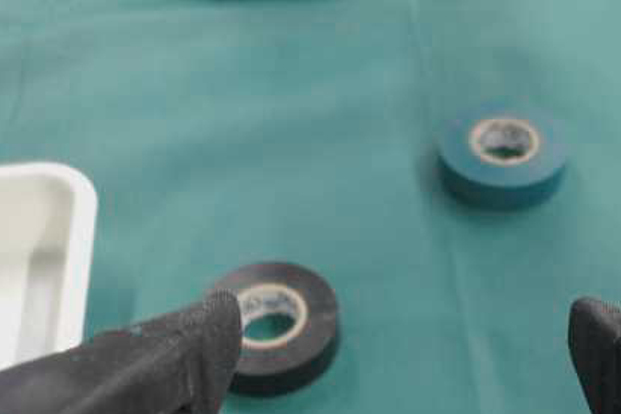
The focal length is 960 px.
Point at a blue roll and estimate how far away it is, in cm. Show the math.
Pixel: (503, 151)
Edges: (443, 164), (565, 147)
Apparent span = √((565 − 443)² + (164 − 147)²) = 123 px
Physical span ≈ 6.8 cm
Depth = focal length × physical span / apparent span = 960 × 6.8 / 123 = 53.1 cm
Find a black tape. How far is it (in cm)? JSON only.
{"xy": [284, 363], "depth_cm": 42.6}
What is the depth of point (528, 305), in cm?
47.0
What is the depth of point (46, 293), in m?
0.47
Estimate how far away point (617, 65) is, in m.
0.60
